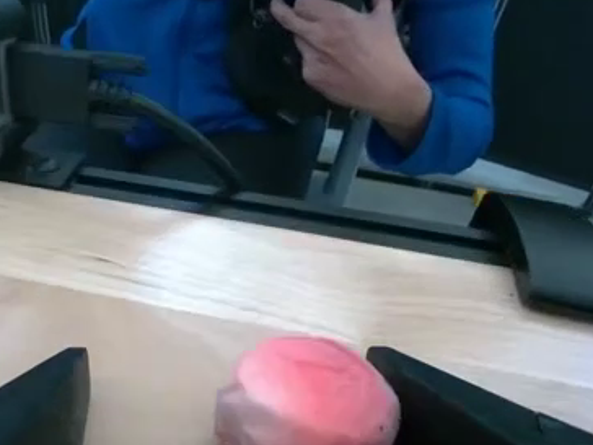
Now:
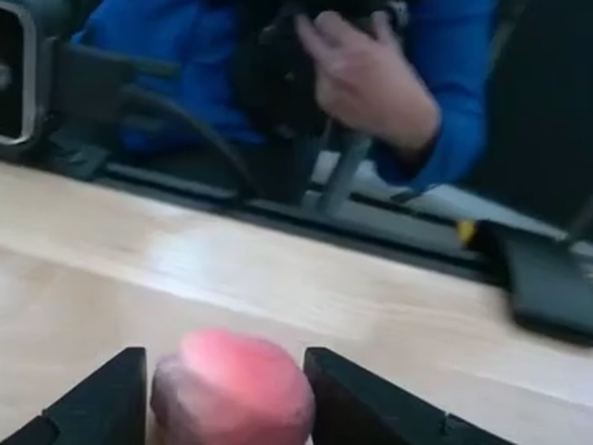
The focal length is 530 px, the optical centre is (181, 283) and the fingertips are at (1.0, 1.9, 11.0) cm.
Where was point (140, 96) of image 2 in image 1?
[107, 94]
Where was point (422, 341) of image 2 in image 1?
[427, 335]
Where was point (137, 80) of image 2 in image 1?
[102, 77]
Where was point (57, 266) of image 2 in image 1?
[30, 285]
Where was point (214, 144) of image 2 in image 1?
[191, 140]
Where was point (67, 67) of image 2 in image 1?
[28, 70]
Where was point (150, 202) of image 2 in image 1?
[130, 207]
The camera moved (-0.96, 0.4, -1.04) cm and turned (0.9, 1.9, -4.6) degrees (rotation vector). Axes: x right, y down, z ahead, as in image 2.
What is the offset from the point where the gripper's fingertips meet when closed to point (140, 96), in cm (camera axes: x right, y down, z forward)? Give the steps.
Match in image 1: (107, 94)
Lens distortion: small
With the camera's turn undone = (107, 94) rotated by (-0.9, -1.9, 4.6) degrees = (105, 96)
Shift in x = 105 - 140 = -35 px
Pixels from centre = 105 - 181 = -76 px
Depth = (focal length * move right - pixels from centre * move ahead) / shift = (530 * (-0.96) - (-76) * (-1.04)) / (-35) = (-508.8 - 79.04) / (-35) = -587.84 / (-35) = 16.8 cm
Right of the camera = (x - centre x) * depth / focal length = (140 - 181) * 16.8 / 530 = -1.3 cm
Down from the camera = (y - centre y) * depth / focal length = (96 - 283) * 16.8 / 530 = -5.9 cm
From the fingertips = (right, down, depth) - fingertips = (-1.3, -5.9, 16.8) - (1.0, 1.9, 11.0) = (-2.3, -7.8, 5.8) cm
Between the fingers? no
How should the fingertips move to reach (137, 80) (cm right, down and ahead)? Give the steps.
Match in image 1: (102, 77)
Lens distortion: small
With the camera's turn undone = (102, 77) rotated by (-0.9, -1.9, 4.6) degrees = (101, 79)
Shift in x = 101 - 137 = -36 px
Pixels from centre = 101 - 181 = -80 px
Depth = (focal length * move right - pixels from centre * move ahead) / shift = (530 * (-0.96) - (-80) * (-1.04)) / (-36) = (-508.8 - 83.2) / (-36) = -592 / (-36) = 16.4 cm
Right of the camera = (x - centre x) * depth / focal length = (137 - 181) * 16.4 / 530 = -1.4 cm
Down from the camera = (y - centre y) * depth / focal length = (80 - 283) * 16.4 / 530 = -6.3 cm
From the fingertips = (right, down, depth) - fingertips = (-1.4, -6.3, 16.4) - (1.0, 1.9, 11.0) = (-2.4, -8.2, 5.4) cm
Between the fingers? no
